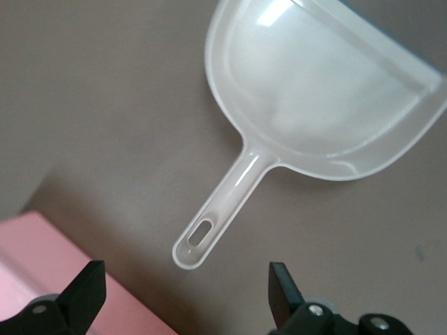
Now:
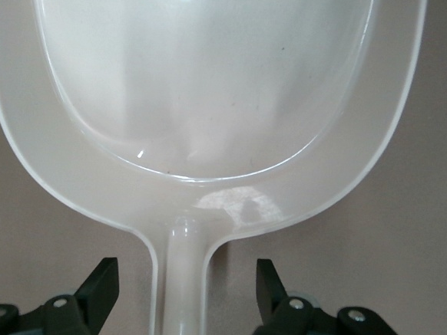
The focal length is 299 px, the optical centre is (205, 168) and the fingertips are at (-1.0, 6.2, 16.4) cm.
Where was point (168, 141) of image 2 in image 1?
[266, 105]
